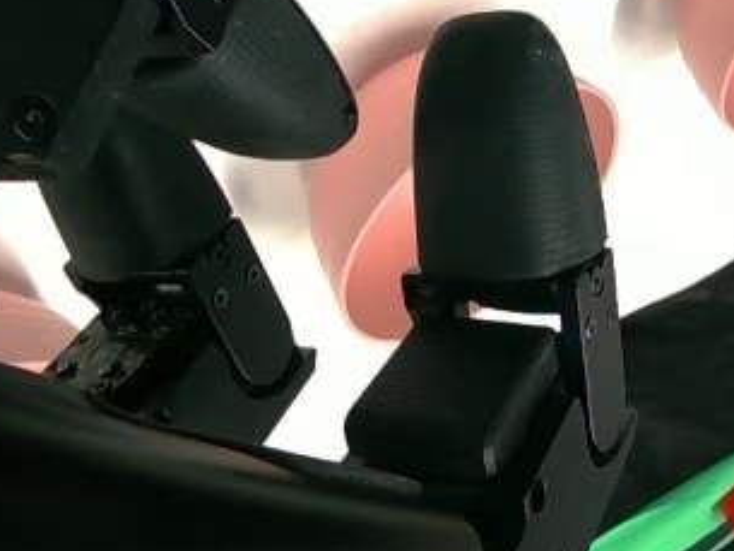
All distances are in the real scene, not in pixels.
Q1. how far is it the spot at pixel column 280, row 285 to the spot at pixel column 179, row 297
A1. 25.2 cm

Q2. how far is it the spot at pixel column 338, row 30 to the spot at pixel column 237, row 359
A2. 19.4 cm

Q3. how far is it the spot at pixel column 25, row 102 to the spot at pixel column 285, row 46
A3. 3.1 cm

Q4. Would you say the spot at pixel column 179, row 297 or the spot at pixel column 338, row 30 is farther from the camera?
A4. the spot at pixel column 338, row 30

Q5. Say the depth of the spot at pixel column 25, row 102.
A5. 8.0 cm

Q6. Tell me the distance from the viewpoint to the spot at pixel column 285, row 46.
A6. 10.3 cm

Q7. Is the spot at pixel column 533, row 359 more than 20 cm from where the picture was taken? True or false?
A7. false

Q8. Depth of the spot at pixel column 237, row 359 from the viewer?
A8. 13.2 cm

